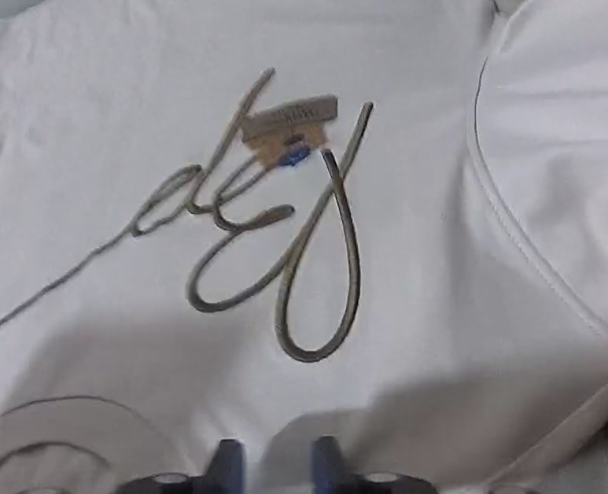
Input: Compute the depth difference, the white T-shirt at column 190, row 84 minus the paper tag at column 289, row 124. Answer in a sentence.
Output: The gap is 2.4 inches.
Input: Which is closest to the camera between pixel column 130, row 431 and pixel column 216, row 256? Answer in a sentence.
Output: The closer one is pixel column 130, row 431.
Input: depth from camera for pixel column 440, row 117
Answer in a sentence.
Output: It's about 9.9 inches away.
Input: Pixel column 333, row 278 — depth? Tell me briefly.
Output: Approximately 8.4 inches.
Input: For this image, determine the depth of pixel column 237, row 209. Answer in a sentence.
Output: Pixel column 237, row 209 sits about 10.1 inches away.
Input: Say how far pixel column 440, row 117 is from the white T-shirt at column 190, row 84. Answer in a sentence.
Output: They're about 6.4 inches apart.
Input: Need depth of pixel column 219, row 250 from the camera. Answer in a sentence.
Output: It's about 9.6 inches away.
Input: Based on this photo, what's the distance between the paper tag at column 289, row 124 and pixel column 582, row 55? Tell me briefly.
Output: Around 5.6 inches, point to point.
